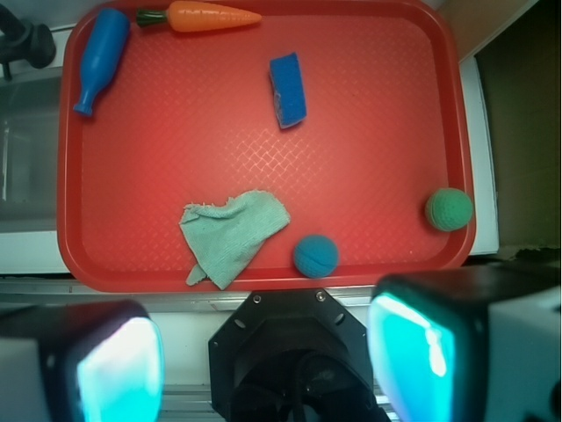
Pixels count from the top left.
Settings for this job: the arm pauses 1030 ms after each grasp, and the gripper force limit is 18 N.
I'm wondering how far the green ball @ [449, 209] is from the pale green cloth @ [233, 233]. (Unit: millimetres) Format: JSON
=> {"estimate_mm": 205}
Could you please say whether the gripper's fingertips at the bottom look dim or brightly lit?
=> Brightly lit, with a cyan glow
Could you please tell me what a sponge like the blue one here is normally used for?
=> Cleaning and scrubbing surfaces
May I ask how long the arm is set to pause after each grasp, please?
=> The arm is set to pause for 1030 ms after each grasp.
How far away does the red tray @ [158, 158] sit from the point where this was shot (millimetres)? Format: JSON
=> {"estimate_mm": 288}
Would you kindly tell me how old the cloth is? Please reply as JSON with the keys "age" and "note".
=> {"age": null, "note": "I can't tell the cloth's age from a photo."}
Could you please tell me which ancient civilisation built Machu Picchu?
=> The Inca
